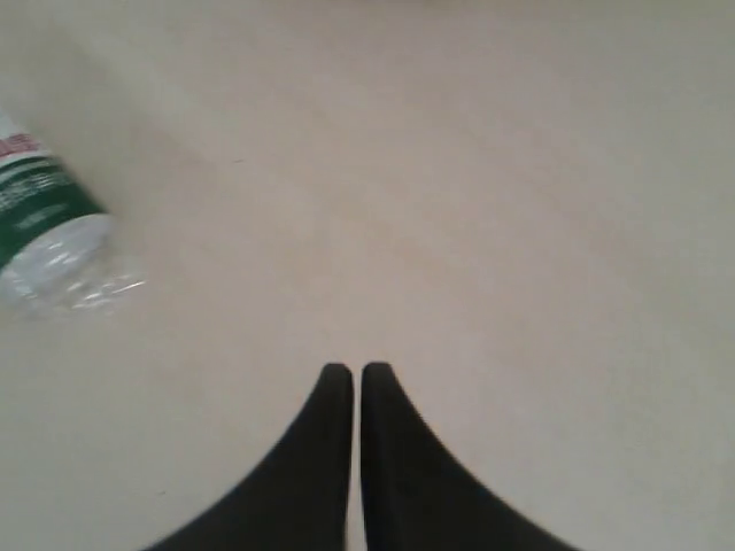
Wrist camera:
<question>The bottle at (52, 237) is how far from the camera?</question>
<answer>Around 26 cm.</answer>
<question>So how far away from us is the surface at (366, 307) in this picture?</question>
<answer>It's about 33 cm away.</answer>
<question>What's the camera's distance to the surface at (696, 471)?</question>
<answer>Estimated at 34 cm.</answer>
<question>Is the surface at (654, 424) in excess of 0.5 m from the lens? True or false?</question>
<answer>False</answer>
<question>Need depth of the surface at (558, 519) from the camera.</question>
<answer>About 32 cm from the camera.</answer>
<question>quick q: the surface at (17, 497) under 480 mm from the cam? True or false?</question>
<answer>True</answer>
